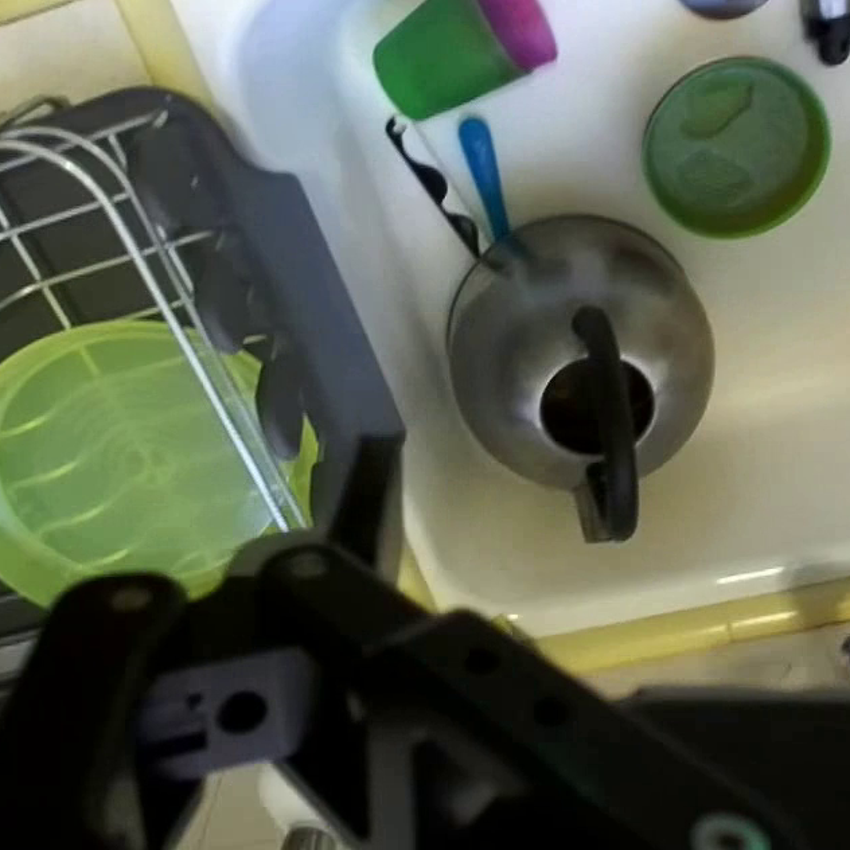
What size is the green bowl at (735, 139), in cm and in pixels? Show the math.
Physical size ≈ 11.7 cm
Opposite edges: (669, 214), (803, 80)
Size in the image = √((803 − 669)² + (214 − 80)²) = 190 px
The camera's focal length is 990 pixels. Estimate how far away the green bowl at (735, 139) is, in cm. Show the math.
Distance = focal length × physical size ÷ size in the image = 990 × 11.7 ÷ 190 = 61.0 cm
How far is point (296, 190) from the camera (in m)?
0.499
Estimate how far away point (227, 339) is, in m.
0.450
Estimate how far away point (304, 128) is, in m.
0.583
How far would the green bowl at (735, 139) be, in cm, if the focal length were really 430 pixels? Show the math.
Distance = focal length × physical size ÷ size in the image = 430 × 11.7 ÷ 190 = 26.5 cm
